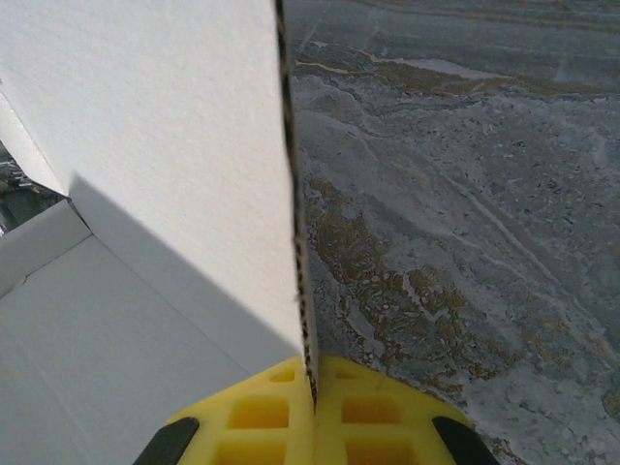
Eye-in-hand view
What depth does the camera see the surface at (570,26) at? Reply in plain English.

The distance between the lens and the surface at (570,26) is 0.166 metres.

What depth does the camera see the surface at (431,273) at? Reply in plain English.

The distance between the lens and the surface at (431,273) is 0.156 metres.

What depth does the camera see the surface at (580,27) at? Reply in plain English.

The distance between the lens and the surface at (580,27) is 0.163 metres.

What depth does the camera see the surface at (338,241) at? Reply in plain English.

The distance between the lens and the surface at (338,241) is 0.177 metres.

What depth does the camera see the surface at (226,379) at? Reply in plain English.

The distance between the lens and the surface at (226,379) is 0.168 metres.

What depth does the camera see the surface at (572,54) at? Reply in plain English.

The distance between the lens and the surface at (572,54) is 0.161 metres.

